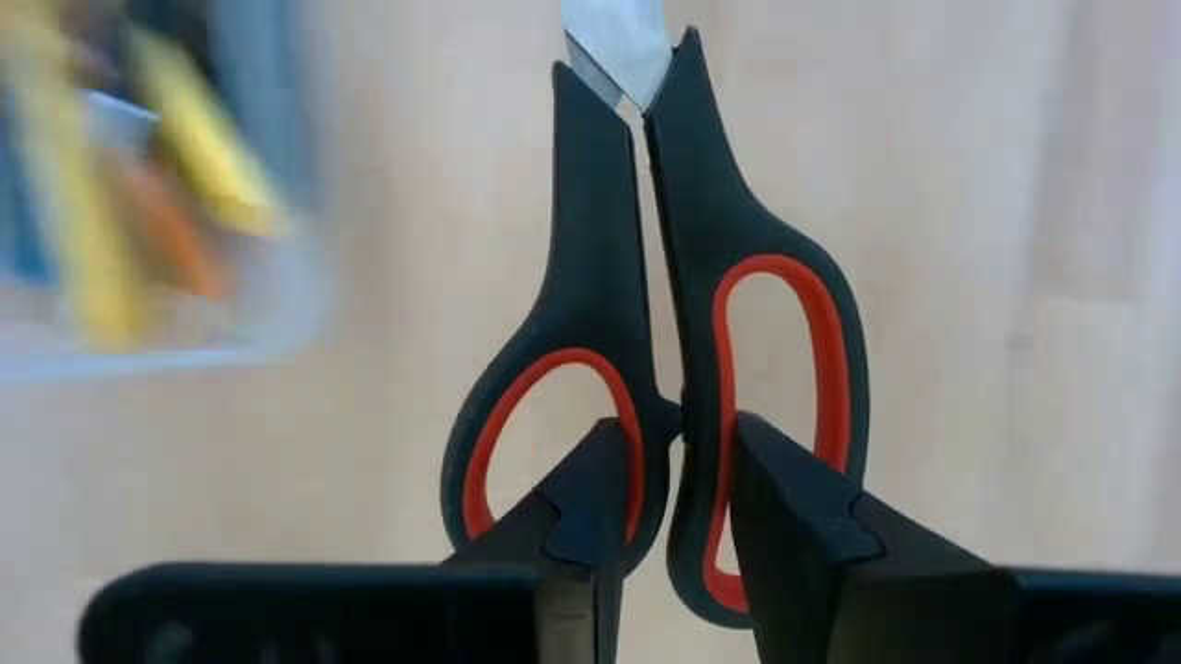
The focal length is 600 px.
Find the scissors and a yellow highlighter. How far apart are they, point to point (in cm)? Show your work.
Scissors: at (727, 238), depth ≈ 9.2 cm
Yellow highlighter: at (218, 165), depth ≈ 16.1 cm
Gap in the image plane ≈ 12.7 cm
Depth gap = 16.1 − 9.2 = 6.9 cm
Total distance = √(gap in the image plane² + depth gap²) = √(12.7² + 6.9²) = 14.5 cm
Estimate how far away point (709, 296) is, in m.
0.092
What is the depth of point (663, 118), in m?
0.089
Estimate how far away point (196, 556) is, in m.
0.184
